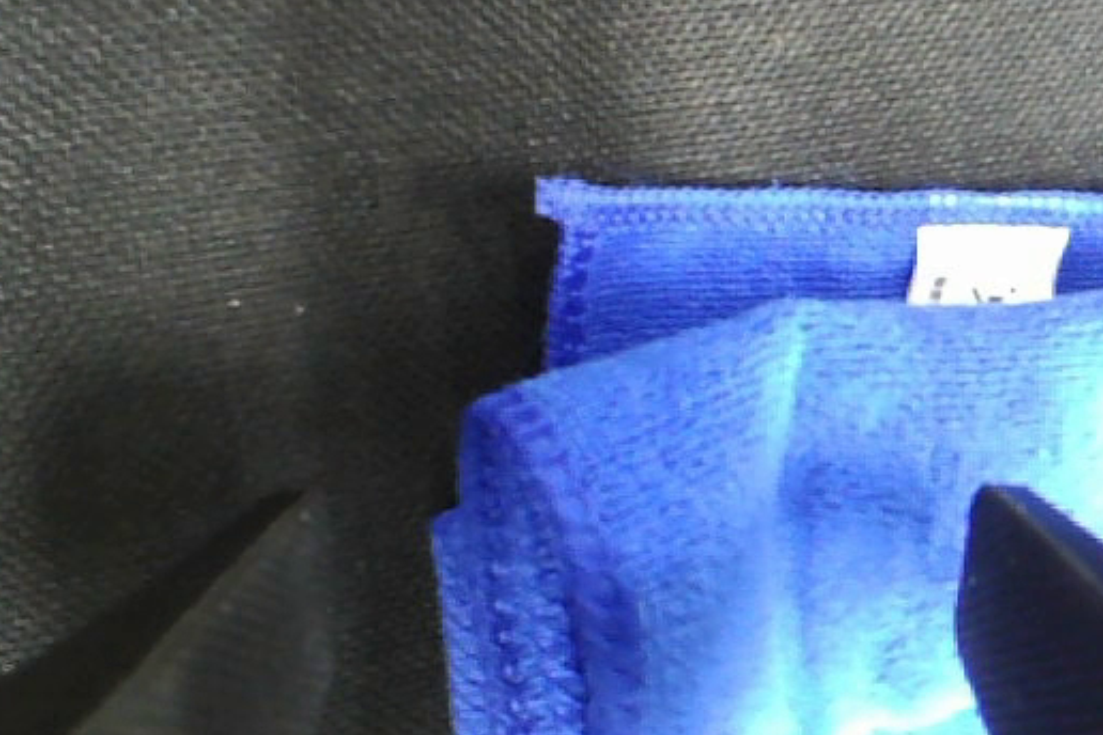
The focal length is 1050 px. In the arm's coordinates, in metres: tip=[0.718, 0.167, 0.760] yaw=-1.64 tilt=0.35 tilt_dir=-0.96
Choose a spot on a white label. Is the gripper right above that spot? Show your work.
White label: pixel (973, 263)
Where the gripper would land: (647, 563)
Offset right in the picture: about 0.058 m
Offset up in the picture: about 0.030 m
Picture right, in the arm's axes = (cos(yaw), sin(yaw)) = (cos(-1.64), sin(-1.64)) = (-0.069, -0.998)
Picture up, in the arm's axes = (-sin(yaw), cos(yaw)) = (0.998, -0.069)
Move = offset right * picture right + offset up * picture up = 0.058 * (-0.069, -0.998) + 0.030 * (0.998, -0.069) = (0.026, -0.060) m
Target = tip + move = (0.718, 0.167) + (0.026, -0.060) = (0.744, 0.107) m
Distance to move = sqrt(0.026^2 + (-0.060)^2) = 0.065 m
Lined up (within 0.02 m)? 0.065 >= 0.02, so no
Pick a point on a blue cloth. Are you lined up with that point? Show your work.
Blue cloth: pixel (697, 552)
Where the gripper would land: (647, 563)
Offset right in the picture: about 0.006 m
Offset up in the picture: about 0.001 m
Picture right, in the arm's axes = (cos(yaw), sin(yaw)) = (cos(-1.64), sin(-1.64)) = (-0.069, -0.998)
Picture up, in the arm's axes = (-sin(yaw), cos(yaw)) = (0.998, -0.069)
Move = offset right * picture right + offset up * picture up = 0.006 * (-0.069, -0.998) + 0.001 * (0.998, -0.069) = (0.001, -0.006) m
Target = tip + move = (0.718, 0.167) + (0.001, -0.006) = (0.719, 0.161) m
Distance to move = sqrt(0.001^2 + (-0.006)^2) = 0.006 m
Lined up (within 0.02 m)? 0.006 < 0.02, so yes
